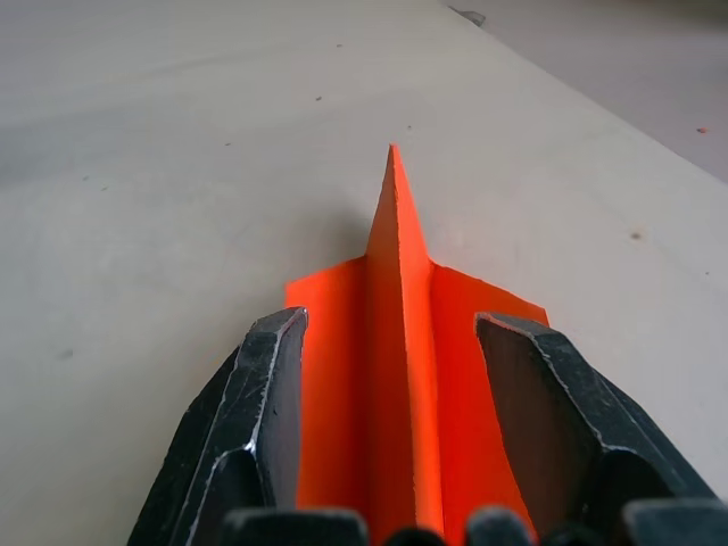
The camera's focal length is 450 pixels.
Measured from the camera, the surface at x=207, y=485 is 0.056 m away.
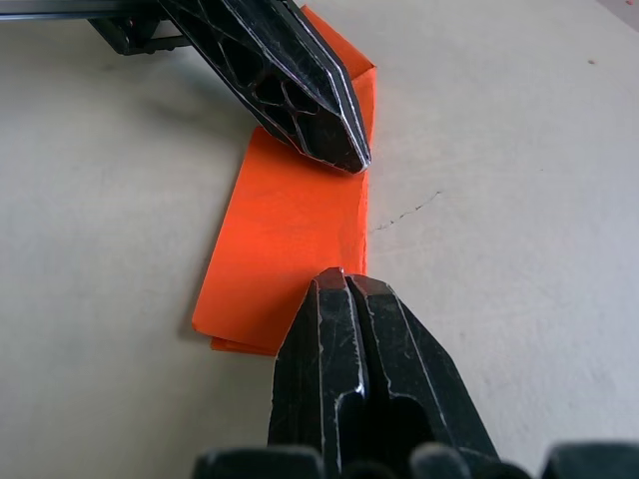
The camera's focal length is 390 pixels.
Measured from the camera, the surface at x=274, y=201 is 0.118 m away.
